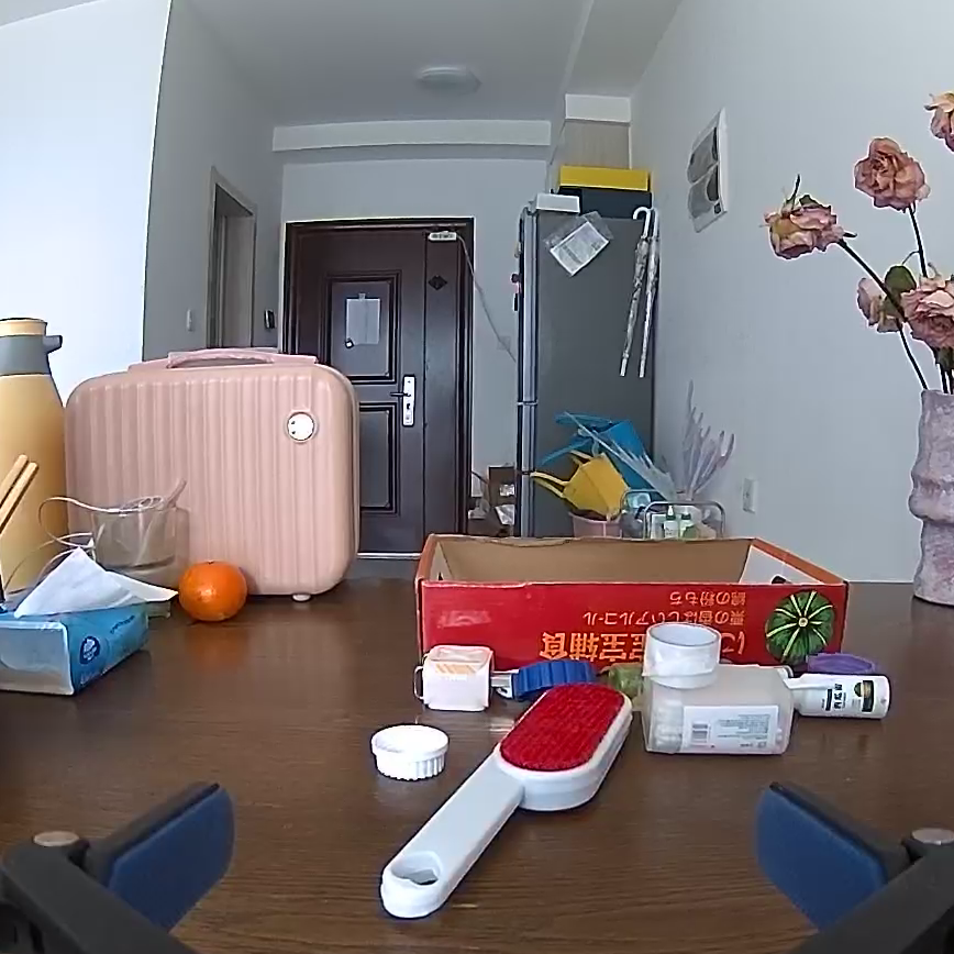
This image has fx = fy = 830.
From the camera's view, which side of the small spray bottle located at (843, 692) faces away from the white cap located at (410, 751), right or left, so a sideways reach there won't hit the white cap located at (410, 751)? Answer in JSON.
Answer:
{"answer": "right"}
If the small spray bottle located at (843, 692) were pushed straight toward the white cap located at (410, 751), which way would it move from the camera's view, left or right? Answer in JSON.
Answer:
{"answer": "left"}
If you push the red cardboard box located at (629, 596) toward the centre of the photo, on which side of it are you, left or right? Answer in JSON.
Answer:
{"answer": "right"}
